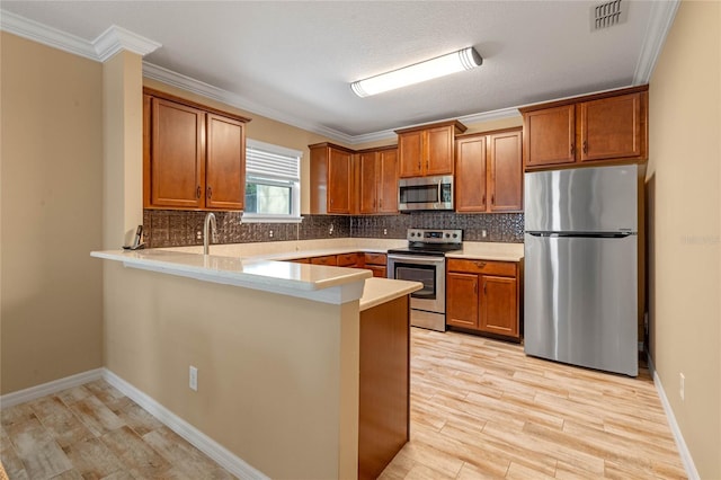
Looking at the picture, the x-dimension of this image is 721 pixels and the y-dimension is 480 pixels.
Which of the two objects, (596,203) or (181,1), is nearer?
(181,1)

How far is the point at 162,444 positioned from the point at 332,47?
2871mm

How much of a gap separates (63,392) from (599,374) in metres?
4.23

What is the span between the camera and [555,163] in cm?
340

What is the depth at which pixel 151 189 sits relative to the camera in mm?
2795

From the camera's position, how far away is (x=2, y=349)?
7.84ft

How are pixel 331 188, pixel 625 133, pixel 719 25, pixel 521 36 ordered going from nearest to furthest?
1. pixel 719 25
2. pixel 521 36
3. pixel 625 133
4. pixel 331 188

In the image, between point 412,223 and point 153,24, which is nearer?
point 153,24

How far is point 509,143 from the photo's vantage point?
3.98 meters

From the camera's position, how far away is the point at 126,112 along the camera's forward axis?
2.55 metres

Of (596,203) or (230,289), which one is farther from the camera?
(596,203)

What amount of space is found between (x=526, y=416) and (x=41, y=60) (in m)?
4.13

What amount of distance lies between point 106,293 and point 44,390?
0.76 meters

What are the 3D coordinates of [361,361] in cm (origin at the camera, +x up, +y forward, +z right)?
(-53, 155, 0)

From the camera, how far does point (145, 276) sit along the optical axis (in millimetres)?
2326

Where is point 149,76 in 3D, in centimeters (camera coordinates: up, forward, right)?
(144, 309, -186)

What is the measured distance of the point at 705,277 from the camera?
1566 mm

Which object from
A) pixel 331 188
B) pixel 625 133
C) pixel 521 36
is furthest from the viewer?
pixel 331 188

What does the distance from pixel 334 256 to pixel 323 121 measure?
5.90 ft

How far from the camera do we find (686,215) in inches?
73.7

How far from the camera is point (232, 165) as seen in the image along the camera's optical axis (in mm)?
3400

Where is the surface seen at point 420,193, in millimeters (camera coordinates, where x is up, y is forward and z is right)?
(603, 4531, 777)

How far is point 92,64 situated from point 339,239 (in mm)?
3516
